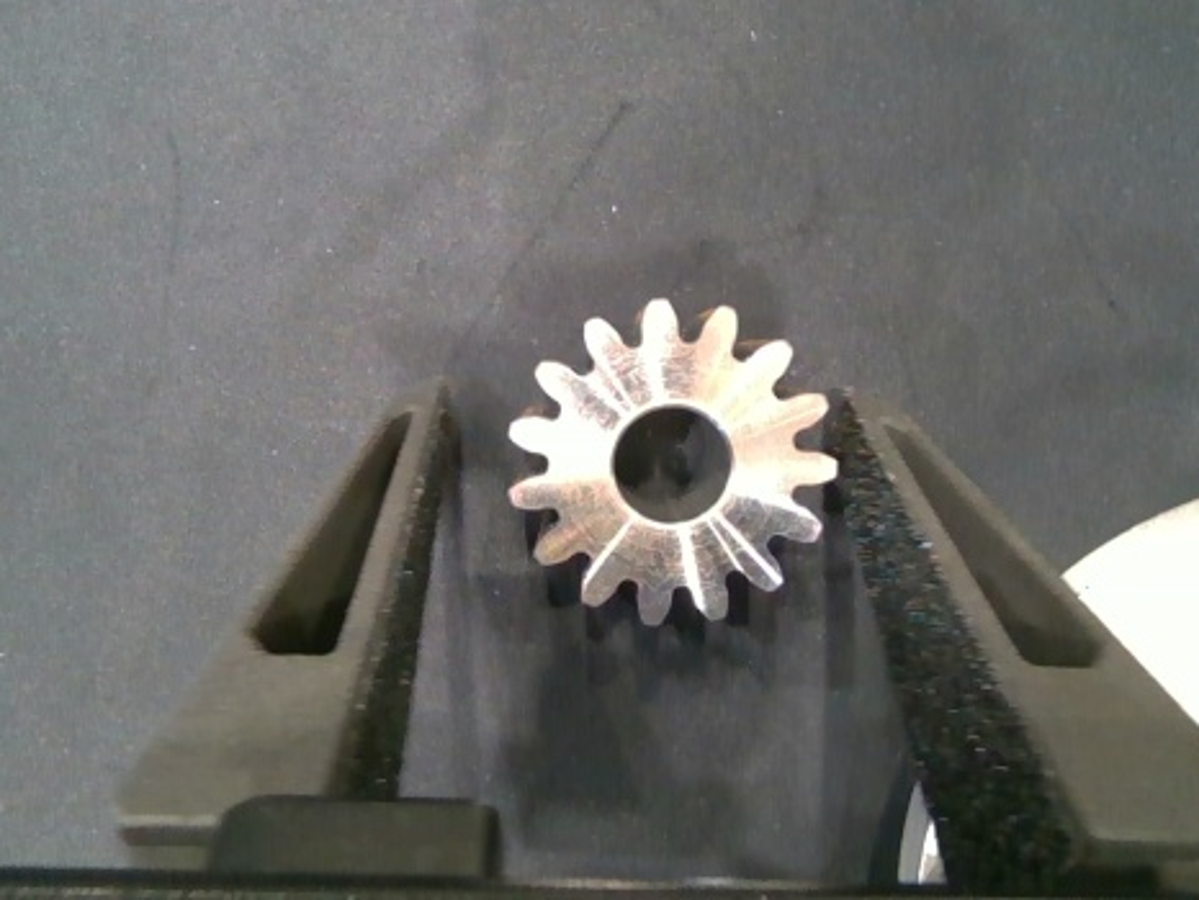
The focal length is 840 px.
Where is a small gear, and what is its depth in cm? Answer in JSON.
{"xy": [677, 471], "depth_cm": 12.9}
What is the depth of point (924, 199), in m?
0.128
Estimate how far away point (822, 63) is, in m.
0.127
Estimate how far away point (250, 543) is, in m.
0.135
